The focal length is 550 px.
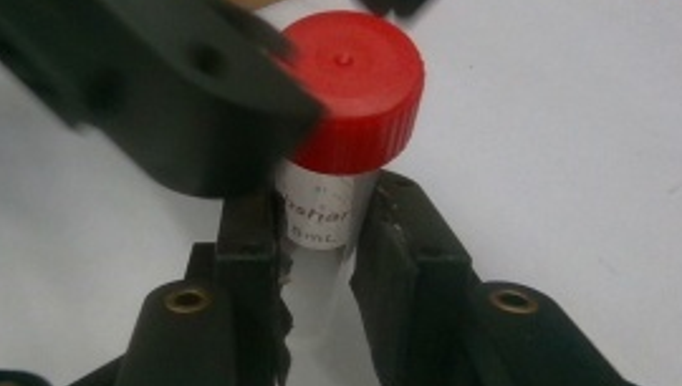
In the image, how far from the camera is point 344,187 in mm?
78

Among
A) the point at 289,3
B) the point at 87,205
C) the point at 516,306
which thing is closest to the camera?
the point at 516,306

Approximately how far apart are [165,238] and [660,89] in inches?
10.38

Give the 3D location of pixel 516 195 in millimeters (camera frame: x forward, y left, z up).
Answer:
(261, -78, -1)

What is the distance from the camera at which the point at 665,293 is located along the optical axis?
0.239 metres

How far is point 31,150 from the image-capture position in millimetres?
249

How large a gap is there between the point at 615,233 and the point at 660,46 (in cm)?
13.8

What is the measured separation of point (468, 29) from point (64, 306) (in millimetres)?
259

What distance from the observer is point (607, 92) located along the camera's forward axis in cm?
30.5

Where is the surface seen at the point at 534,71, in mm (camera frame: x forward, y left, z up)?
(310, -102, 65)

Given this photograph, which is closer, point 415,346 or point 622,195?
point 415,346

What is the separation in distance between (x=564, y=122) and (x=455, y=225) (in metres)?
0.089

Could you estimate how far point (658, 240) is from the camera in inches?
9.98

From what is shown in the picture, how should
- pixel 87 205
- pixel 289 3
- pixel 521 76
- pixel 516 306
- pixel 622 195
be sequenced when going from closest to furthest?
1. pixel 516 306
2. pixel 87 205
3. pixel 622 195
4. pixel 521 76
5. pixel 289 3

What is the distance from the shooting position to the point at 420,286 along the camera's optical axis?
2.95 inches

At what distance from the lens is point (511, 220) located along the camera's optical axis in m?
0.253

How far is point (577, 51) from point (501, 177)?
107 millimetres

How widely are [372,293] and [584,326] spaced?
16.7cm

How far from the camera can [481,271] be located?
0.237 metres

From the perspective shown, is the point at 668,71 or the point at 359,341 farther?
the point at 668,71

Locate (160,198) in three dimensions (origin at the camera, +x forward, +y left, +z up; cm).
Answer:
(24.1, 8.2, -0.2)

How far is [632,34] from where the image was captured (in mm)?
335

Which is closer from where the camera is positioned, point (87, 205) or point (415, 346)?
point (415, 346)
